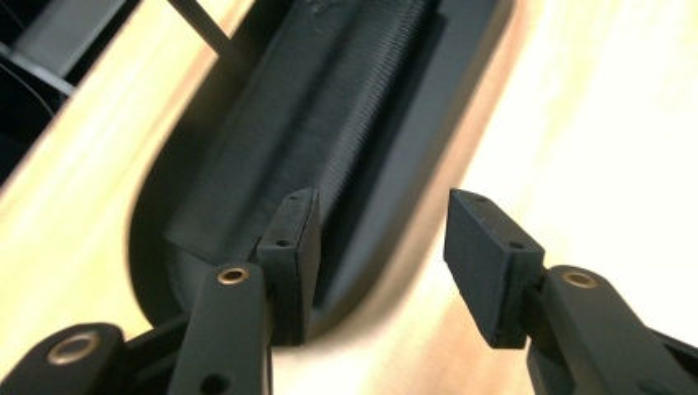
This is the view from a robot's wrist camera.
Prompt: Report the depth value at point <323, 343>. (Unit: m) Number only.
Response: 0.166

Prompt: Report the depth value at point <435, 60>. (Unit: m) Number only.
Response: 0.201

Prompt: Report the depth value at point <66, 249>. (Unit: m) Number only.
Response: 0.259

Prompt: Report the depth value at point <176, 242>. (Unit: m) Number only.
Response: 0.208

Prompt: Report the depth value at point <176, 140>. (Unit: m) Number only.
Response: 0.216

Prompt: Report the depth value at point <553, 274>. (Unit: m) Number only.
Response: 0.069

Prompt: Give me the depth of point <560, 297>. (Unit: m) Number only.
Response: 0.064

